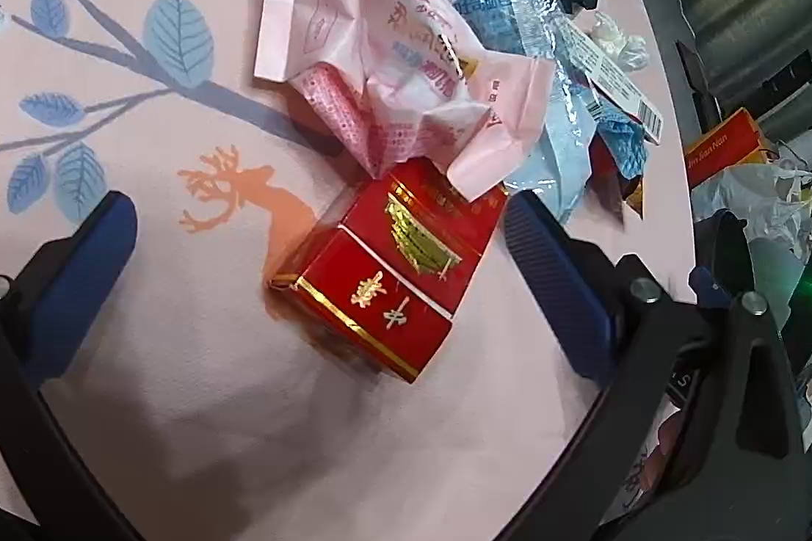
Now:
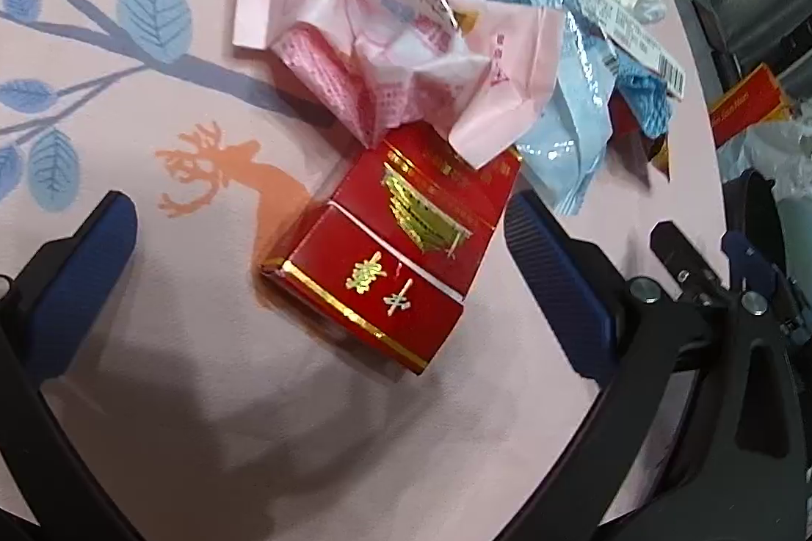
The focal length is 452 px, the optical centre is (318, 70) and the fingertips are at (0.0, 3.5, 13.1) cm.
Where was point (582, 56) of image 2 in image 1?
[568, 103]
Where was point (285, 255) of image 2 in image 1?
[299, 272]
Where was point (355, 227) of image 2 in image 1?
[361, 249]
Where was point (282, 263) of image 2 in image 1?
[296, 279]
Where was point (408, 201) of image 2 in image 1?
[407, 228]
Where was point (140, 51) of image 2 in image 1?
[165, 75]
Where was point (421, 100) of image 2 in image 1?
[426, 140]
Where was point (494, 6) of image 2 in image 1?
[493, 55]
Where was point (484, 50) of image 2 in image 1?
[481, 94]
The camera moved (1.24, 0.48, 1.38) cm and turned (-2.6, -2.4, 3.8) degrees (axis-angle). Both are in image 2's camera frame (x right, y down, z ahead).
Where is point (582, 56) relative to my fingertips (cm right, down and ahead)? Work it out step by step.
In image 1: (568, 103)
Lens distortion: too large to triangulate
Estimated depth ≈ 16.9 cm
Right of the camera ≈ 11.3 cm
Down from the camera ≈ -0.6 cm
Offset = (right, down, depth) - fingertips = (11.3, -0.6, 16.9) - (0.0, 3.5, 13.1) = (11.3, -4.1, 3.8) cm
Between the fingers? no
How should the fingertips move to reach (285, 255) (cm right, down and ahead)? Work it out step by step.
In image 1: (299, 272)
Lens distortion: small
Without the rotation = (299, 272) rotated by (2.6, 2.4, -3.8) degrees = (331, 248)
Parallax in x = 331 - 285 = 46 px
Pixels from centre = 331 - 318 = 13 px
Depth = (focal length × move right - pixels from centre × move ahead) / parallax = (452 × 1.24 - 13 × 1.38) / 46 = (560.48 - 17.94) / 46 = 542.54 / 46 = 11.8 cm
Right of the camera ≈ -0.9 cm
Down from the camera ≈ 5.2 cm
Offset = (right, down, depth) - fingertips = (-0.9, 5.2, 11.8) - (0.0, 3.5, 13.1) = (-0.9, 1.7, -1.3) cm
Between the fingers? maybe
